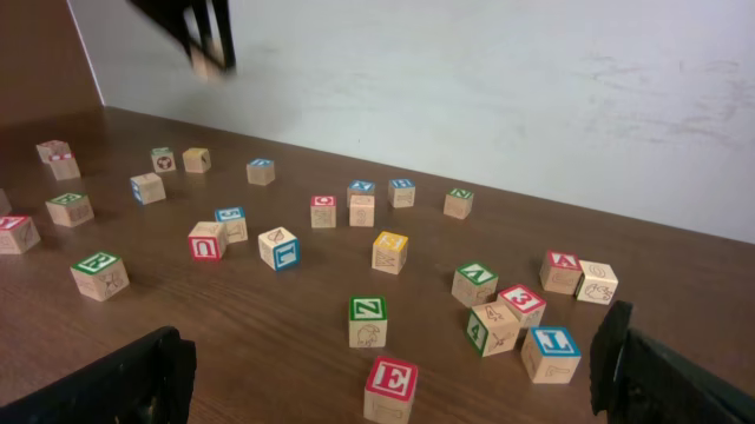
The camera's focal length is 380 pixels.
In the eye-in-hand camera, the up/down gap between the gripper's aim and the cube at pixel column 551, row 355 is 0.144 meters down.
Ignoring sideways offset, the cube at pixel column 551, row 355 is ahead of the fingertips along the approach axis by 0.142 meters.
To line the gripper up with the cube at pixel column 551, row 355, it needs to move 0.131 meters right.
